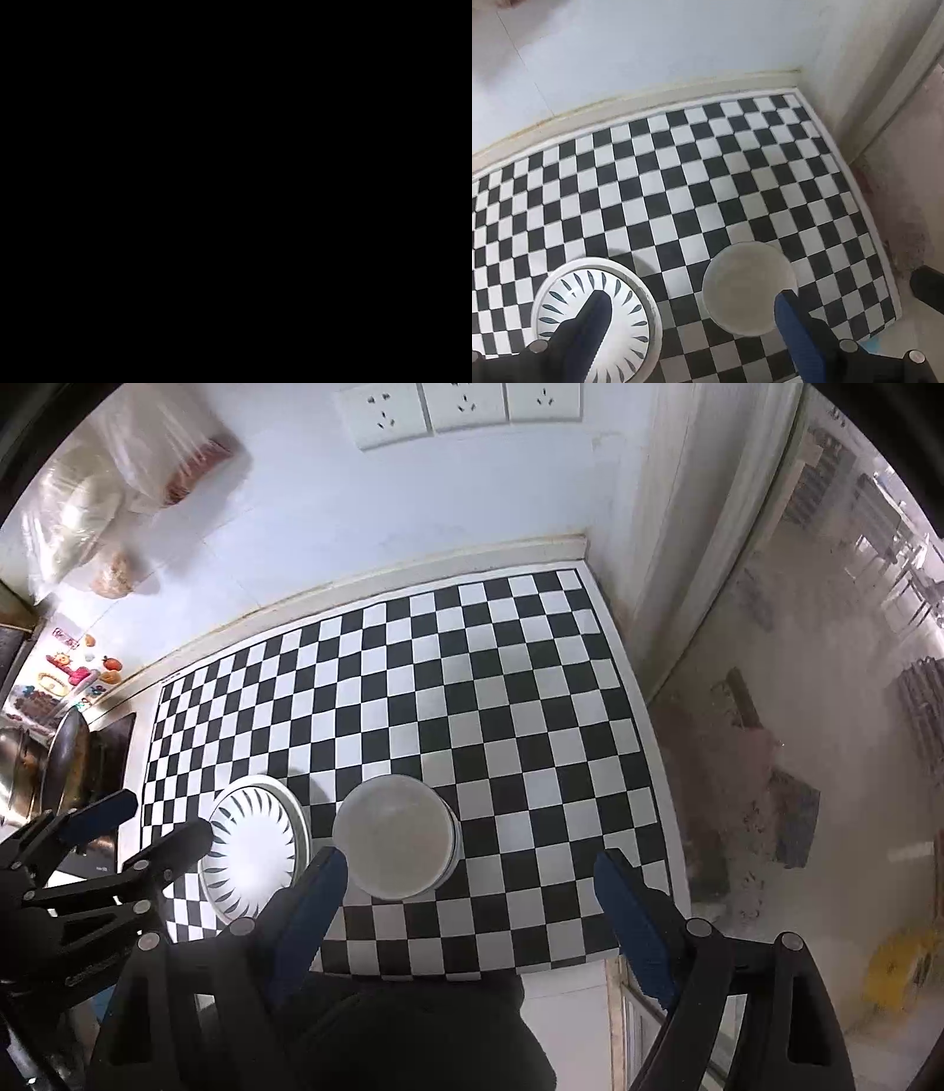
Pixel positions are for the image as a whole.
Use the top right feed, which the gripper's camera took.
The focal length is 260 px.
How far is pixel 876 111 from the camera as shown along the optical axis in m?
0.444

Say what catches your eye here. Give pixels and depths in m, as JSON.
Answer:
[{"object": "plate", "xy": [622, 308], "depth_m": 0.322}, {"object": "desk", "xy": [647, 188], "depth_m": 0.435}, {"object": "bowl", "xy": [746, 286], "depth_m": 0.286}]

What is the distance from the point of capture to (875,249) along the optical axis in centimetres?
40.7

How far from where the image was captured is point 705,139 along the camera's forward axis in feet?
1.593

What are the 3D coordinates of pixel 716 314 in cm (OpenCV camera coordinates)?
(1.1, 13.5, 26.7)

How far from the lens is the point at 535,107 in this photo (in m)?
0.407

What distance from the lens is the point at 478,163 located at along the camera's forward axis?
42.6 cm

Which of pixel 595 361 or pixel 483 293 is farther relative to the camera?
pixel 483 293

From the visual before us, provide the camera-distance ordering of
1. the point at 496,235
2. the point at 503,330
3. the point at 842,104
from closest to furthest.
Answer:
the point at 503,330 < the point at 496,235 < the point at 842,104

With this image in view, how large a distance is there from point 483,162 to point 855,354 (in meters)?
0.680

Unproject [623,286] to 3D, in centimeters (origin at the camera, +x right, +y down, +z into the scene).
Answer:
(-11.3, 12.5, 32.1)

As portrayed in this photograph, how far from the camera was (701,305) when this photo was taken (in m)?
0.355

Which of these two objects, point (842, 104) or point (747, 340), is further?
point (842, 104)

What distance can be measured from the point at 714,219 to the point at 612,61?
1.067 ft

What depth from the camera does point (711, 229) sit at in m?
0.410

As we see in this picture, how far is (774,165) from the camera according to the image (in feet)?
1.538

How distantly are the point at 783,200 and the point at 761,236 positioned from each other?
7.7 centimetres

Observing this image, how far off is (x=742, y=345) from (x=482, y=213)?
0.562 metres
